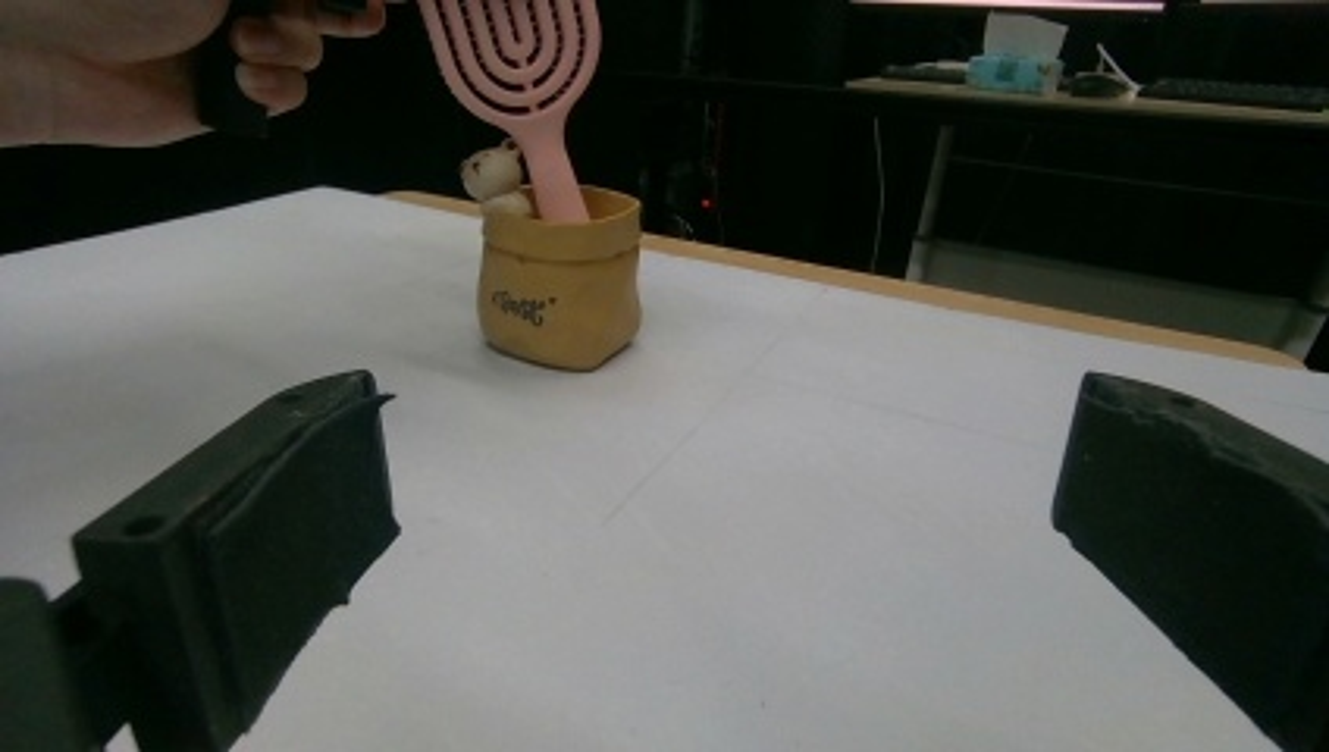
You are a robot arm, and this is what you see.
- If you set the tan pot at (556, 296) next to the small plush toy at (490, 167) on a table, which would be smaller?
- The small plush toy.
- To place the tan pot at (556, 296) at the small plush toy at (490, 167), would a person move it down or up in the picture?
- Up.
